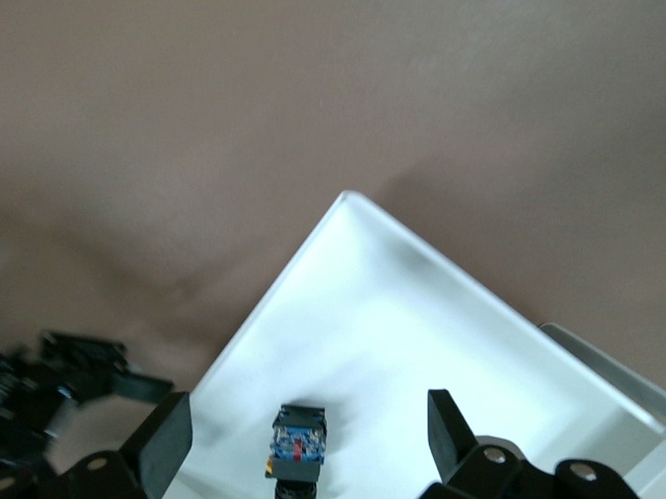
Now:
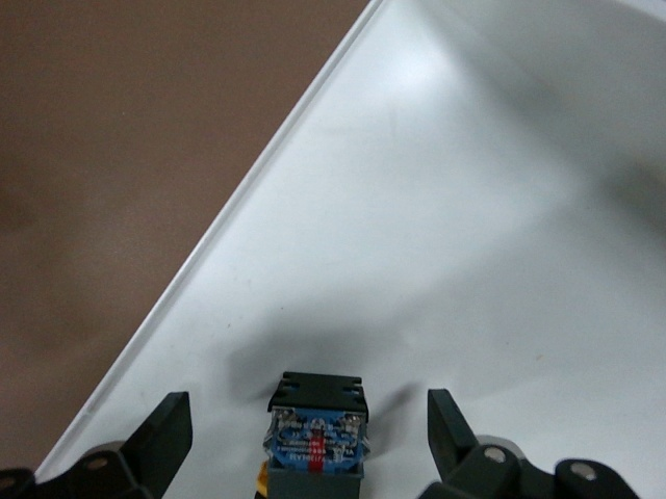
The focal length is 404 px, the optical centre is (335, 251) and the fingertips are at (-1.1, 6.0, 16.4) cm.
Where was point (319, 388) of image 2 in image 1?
[300, 415]
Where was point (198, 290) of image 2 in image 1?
[234, 359]
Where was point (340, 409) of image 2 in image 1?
[310, 427]
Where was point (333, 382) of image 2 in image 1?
[308, 411]
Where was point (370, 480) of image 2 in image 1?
[329, 467]
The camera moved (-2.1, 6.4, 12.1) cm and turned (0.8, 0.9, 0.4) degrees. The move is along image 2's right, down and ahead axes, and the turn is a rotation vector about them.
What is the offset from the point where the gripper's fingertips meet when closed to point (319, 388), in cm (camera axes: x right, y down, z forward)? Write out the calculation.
Match in image 1: (300, 415)
Lens distortion: small, but there's too little parallax to triangulate reliably
Estimated depth ≈ 17.3 cm
Right of the camera = (x - centre x) × depth / focal length = (319 - 335) × 17.3 / 404 = -0.7 cm
Down from the camera = (y - centre y) × depth / focal length = (388 - 251) × 17.3 / 404 = 5.9 cm
Offset = (right, down, depth) - fingertips = (-0.7, 5.9, 17.3) - (-1.1, 6.0, 16.4) = (0.4, -0.1, 0.9) cm
Between the fingers? maybe
